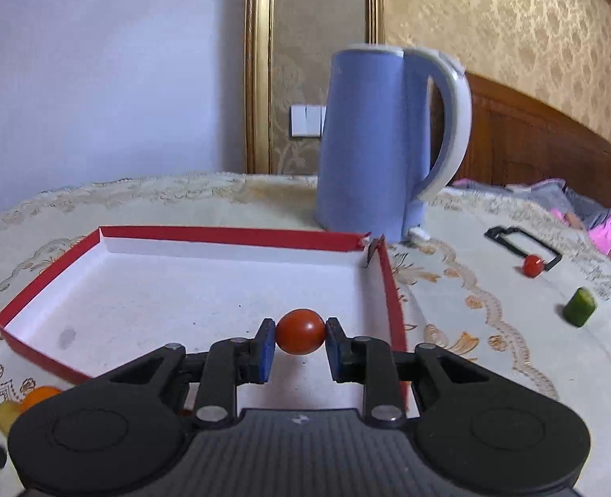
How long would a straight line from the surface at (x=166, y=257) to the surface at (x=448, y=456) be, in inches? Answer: 12.1
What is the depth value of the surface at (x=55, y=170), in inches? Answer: 29.8
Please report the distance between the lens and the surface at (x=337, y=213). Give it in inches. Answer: 13.7
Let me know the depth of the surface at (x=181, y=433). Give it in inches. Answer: 1.8
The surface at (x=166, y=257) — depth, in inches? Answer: 11.5
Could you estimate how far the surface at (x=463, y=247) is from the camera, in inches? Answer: 13.4
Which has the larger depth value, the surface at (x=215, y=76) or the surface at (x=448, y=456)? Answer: surface at (x=215, y=76)
